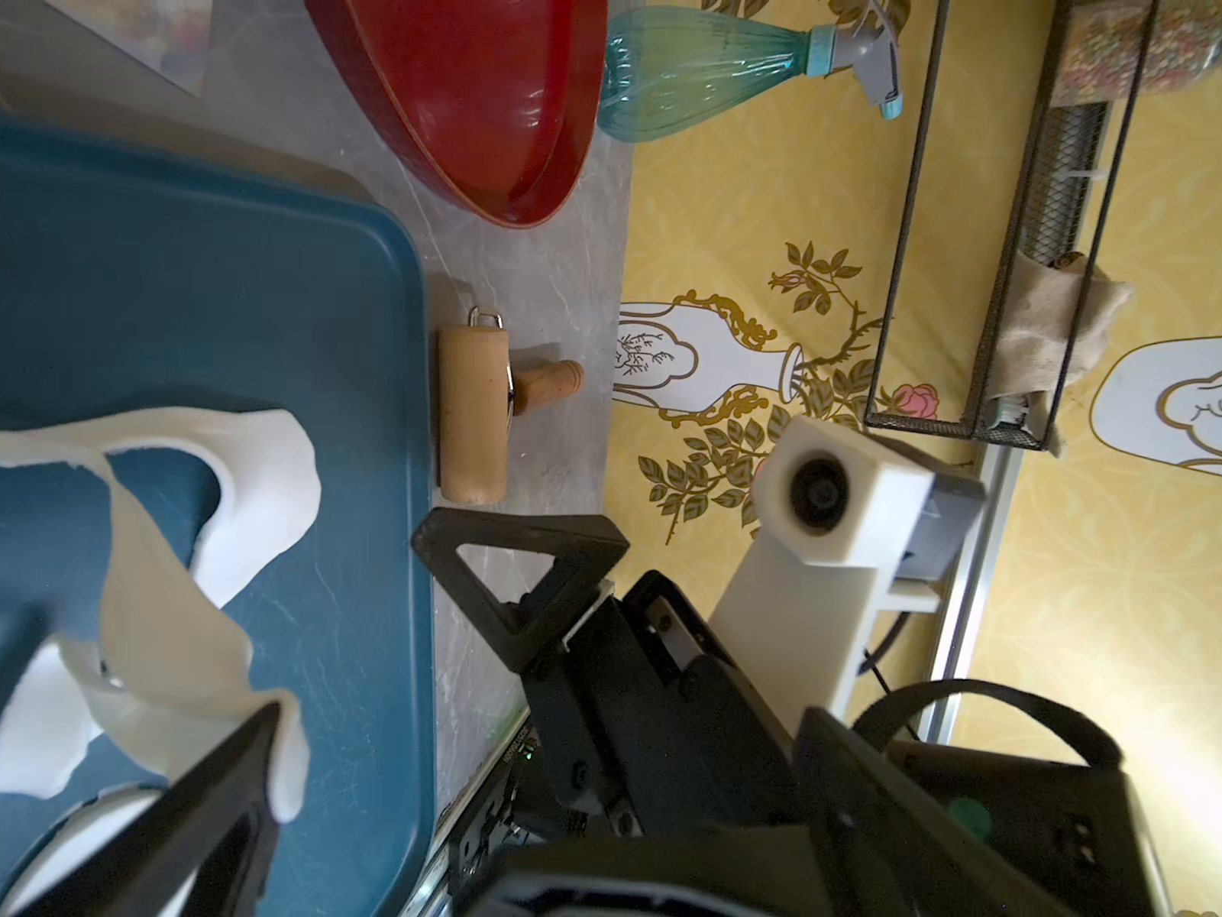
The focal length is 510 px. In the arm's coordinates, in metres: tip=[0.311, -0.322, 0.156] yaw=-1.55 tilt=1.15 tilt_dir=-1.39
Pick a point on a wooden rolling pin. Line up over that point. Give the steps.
Wooden rolling pin: at (471, 413)
Where the gripper would land: (97, 557)
Offset right in the picture ≈ 0.168 m
Offset up in the picture ≈ 0.004 m
Picture right, in the arm's axes = (cos(yaw), sin(yaw)) = (cos(-1.55), sin(-1.55)) = (0.021, -1.000)
Picture up, in the arm's axes = (-sin(yaw), cos(yaw)) = (1.000, 0.021)
Move = offset right × picture right + offset up × picture up = 0.168 × (0.021, -1.000) + 0.004 × (1.000, 0.021) = (0.008, -0.168) m
Goal = tip + move = (0.311, -0.322) + (0.008, -0.168) = (0.319, -0.490) m
Length of the move = √(0.008² + (-0.168)²) = 0.168 m
Lined up before moving (within 0.02 m)? 0.168 ≥ 0.02, so no
